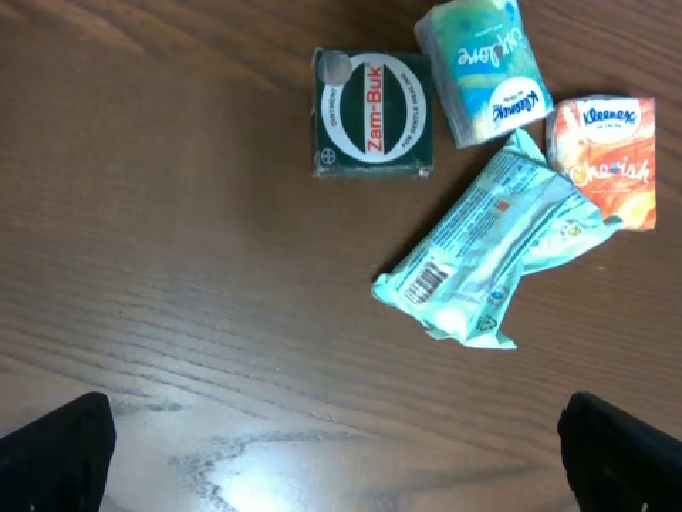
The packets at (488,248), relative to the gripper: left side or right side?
Right.
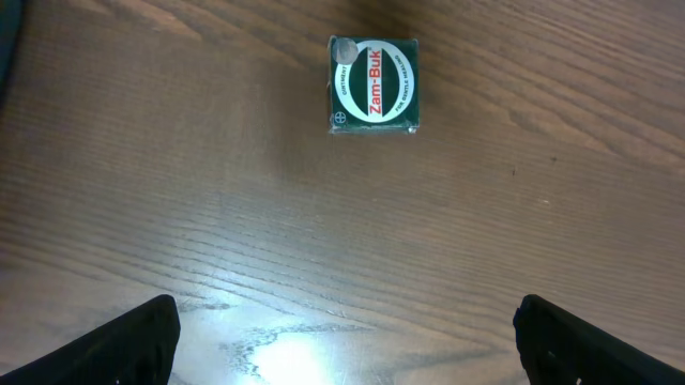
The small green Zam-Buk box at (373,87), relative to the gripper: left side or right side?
Right.
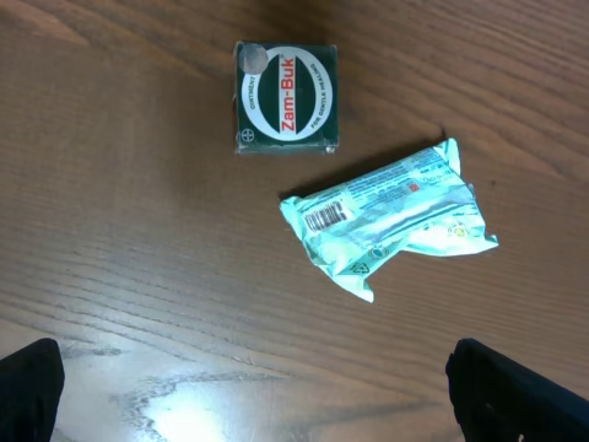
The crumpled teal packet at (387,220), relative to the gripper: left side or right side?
Right.
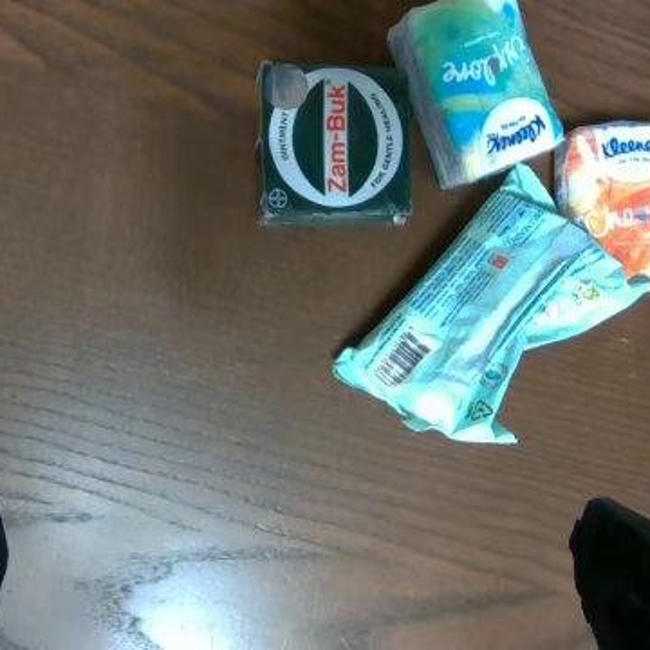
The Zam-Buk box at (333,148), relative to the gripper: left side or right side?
Right.
